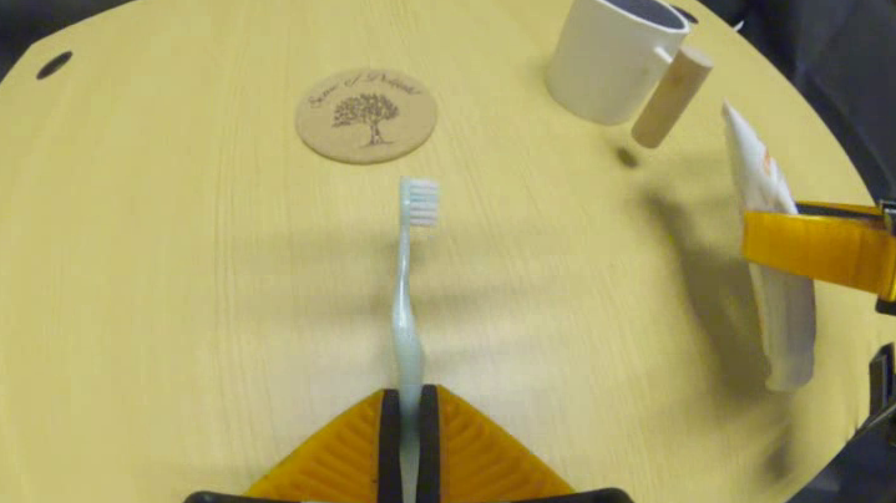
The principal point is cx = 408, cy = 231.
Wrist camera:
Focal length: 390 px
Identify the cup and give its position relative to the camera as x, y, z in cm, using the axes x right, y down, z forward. (14.2, -14.8, 20.5)
